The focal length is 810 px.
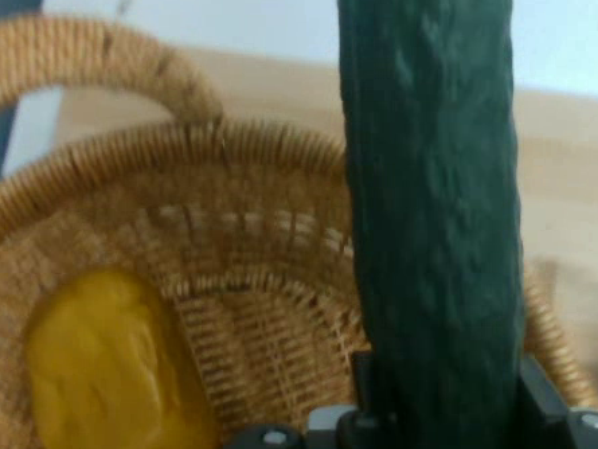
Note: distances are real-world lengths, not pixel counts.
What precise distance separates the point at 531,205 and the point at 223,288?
13.2 cm

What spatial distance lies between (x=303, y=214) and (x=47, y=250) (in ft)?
0.33

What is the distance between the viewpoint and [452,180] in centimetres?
14.3

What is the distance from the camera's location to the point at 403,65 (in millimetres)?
140

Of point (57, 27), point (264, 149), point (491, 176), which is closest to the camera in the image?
point (491, 176)

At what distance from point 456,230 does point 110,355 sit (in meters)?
0.18

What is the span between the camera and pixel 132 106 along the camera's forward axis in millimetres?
368

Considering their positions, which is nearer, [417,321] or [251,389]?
[417,321]

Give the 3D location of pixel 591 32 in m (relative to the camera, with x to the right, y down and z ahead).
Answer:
(0.125, -0.082, 0.351)

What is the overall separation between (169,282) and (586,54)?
0.660 feet

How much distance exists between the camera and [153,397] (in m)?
0.28

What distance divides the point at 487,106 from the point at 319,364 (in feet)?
0.66

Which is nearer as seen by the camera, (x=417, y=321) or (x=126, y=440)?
(x=417, y=321)

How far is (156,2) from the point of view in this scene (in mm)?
380

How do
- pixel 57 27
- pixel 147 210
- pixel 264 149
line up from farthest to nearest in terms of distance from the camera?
pixel 147 210 → pixel 264 149 → pixel 57 27

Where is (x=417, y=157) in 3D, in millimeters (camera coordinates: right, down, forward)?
(21, -12, 142)

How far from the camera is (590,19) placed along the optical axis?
35.3cm

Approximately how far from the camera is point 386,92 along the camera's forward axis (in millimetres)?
142

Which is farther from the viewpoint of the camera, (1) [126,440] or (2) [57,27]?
(1) [126,440]

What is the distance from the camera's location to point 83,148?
0.28 metres

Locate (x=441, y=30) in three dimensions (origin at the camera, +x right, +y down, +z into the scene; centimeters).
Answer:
(2.4, -3.2, 13.7)

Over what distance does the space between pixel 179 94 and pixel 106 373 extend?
0.331ft

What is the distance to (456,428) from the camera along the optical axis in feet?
0.51
